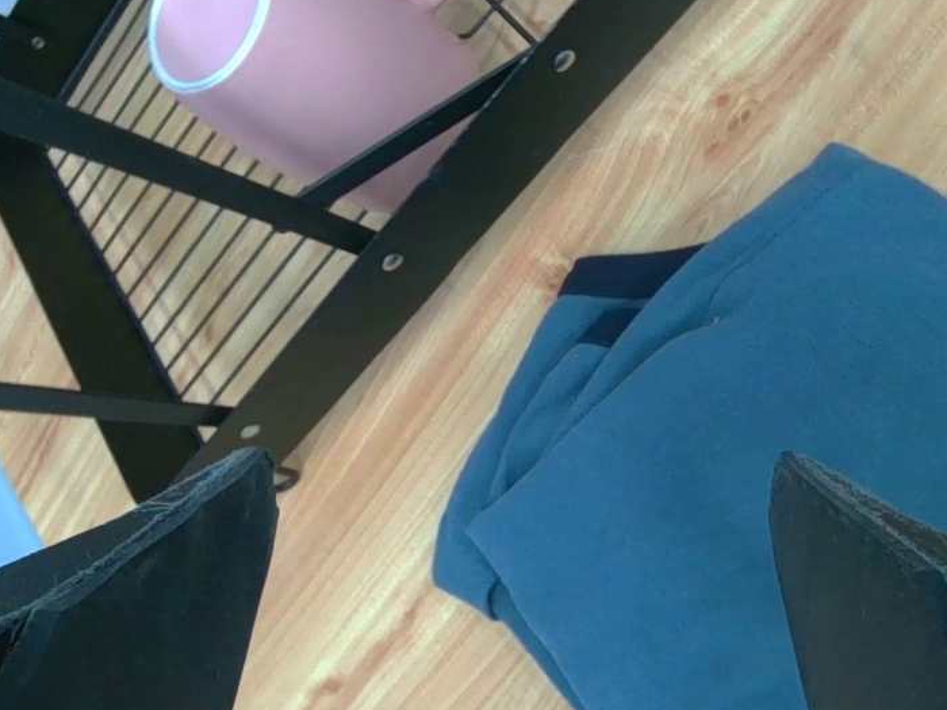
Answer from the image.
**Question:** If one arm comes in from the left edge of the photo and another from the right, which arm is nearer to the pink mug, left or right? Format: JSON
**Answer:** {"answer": "left"}

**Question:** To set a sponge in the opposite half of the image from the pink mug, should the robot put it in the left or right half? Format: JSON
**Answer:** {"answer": "right"}

